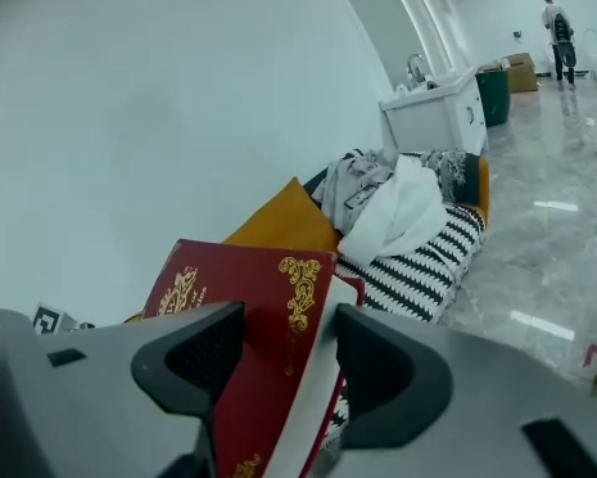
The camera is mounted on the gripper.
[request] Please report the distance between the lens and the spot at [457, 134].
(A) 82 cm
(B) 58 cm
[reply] (A)
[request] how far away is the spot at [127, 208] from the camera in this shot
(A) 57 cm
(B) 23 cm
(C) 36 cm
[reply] (A)
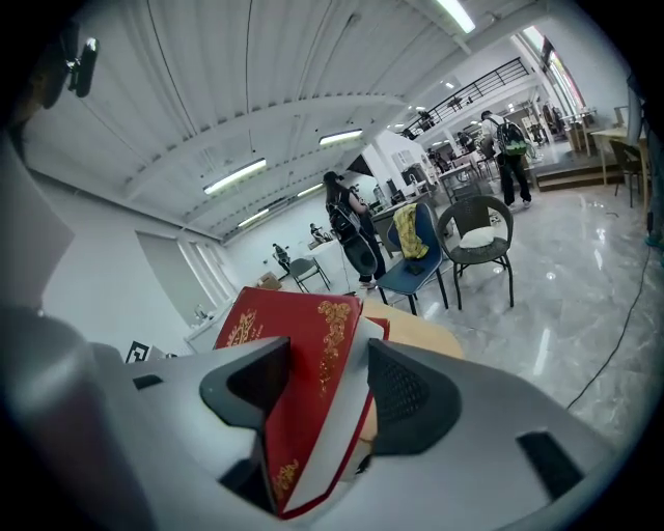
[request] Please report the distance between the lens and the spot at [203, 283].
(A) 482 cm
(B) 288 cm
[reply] (B)
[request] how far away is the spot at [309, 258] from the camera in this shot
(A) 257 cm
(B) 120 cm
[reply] (A)
